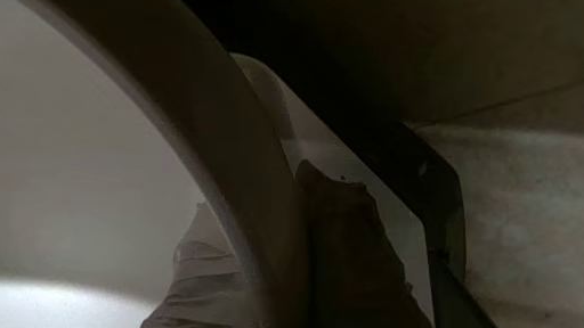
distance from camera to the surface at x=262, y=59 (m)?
About 0.447 m

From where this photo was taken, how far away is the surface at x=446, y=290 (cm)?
About 49.2 cm

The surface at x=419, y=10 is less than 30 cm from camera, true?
Nope

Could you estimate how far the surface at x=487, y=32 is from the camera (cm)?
About 62.1 cm

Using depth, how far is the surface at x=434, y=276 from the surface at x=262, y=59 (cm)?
About 17.9 cm

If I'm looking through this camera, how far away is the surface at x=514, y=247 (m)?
About 0.701 m

